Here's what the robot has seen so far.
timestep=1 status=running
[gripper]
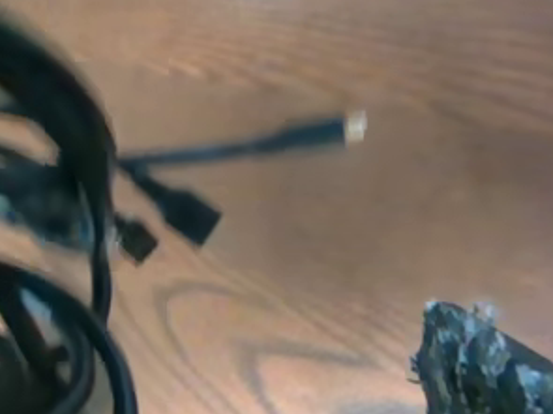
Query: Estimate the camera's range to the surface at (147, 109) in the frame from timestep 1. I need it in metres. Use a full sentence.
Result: The surface at (147, 109) in the frame from timestep 1 lies at roughly 0.672 metres from the camera.
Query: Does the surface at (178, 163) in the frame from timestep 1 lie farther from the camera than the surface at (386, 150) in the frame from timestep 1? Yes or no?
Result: Yes.
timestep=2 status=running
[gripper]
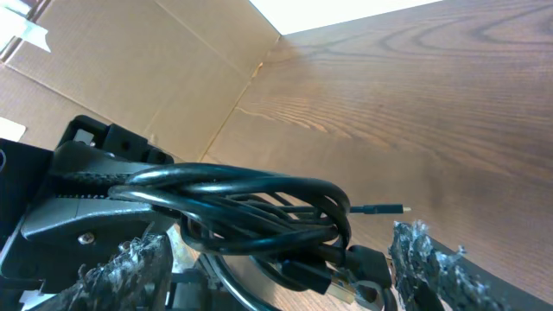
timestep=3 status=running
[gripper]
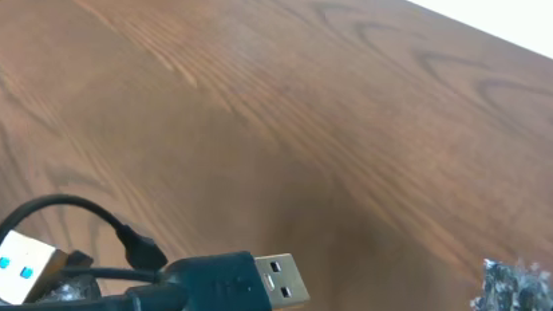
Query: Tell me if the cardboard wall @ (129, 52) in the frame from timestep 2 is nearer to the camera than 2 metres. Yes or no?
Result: Yes.
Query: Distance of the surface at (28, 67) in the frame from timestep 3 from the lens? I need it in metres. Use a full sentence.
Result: The camera is separated from the surface at (28, 67) in the frame from timestep 3 by 0.707 metres.
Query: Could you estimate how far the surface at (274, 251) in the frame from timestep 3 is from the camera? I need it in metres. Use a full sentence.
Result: The camera's distance to the surface at (274, 251) in the frame from timestep 3 comes out to 0.462 metres.
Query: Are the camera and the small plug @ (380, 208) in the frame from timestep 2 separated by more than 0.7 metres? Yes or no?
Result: No.
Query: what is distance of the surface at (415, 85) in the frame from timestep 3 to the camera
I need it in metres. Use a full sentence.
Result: The surface at (415, 85) in the frame from timestep 3 sits 0.586 metres from the camera.
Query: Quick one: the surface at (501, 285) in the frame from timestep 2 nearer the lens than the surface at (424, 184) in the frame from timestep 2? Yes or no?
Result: Yes.
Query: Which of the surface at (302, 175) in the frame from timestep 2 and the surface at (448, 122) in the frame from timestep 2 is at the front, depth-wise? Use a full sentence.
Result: Comparing how far the surface at (302, 175) in the frame from timestep 2 and the surface at (448, 122) in the frame from timestep 2 are from the camera, the nearer is the surface at (448, 122) in the frame from timestep 2.
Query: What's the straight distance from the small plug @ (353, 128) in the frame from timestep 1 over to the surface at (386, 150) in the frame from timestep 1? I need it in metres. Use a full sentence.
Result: The small plug @ (353, 128) in the frame from timestep 1 and the surface at (386, 150) in the frame from timestep 1 sit about 0.038 metres from each other.
